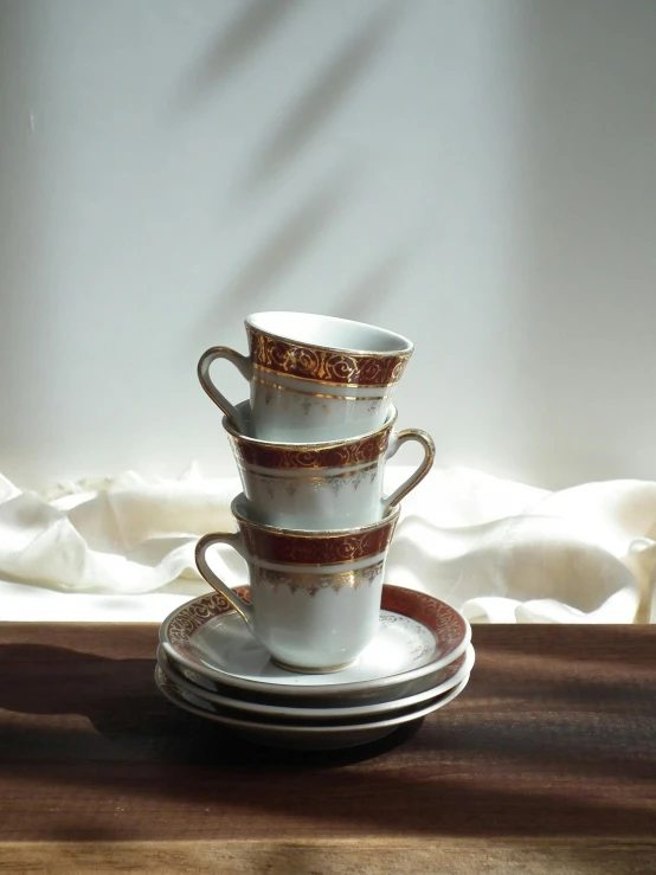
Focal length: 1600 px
How long would the porcelain saucer at x=312, y=711 be if I held it up to a ruler? 11.2 centimetres.
How long is the porcelain teacup at x=312, y=375 please? 8.0 centimetres.
